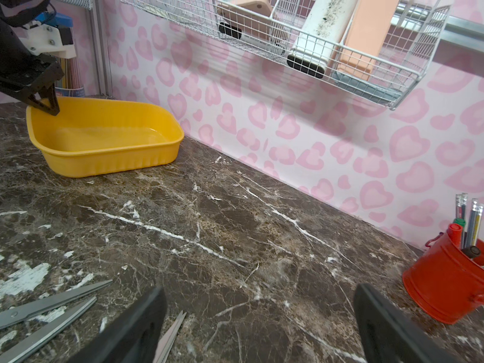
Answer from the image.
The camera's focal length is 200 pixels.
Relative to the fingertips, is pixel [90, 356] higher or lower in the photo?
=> Lower.
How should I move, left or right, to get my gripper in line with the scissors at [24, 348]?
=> Left.
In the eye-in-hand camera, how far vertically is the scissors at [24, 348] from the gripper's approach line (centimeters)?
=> 12.4 centimeters down.
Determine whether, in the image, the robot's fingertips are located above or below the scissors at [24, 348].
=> Above.
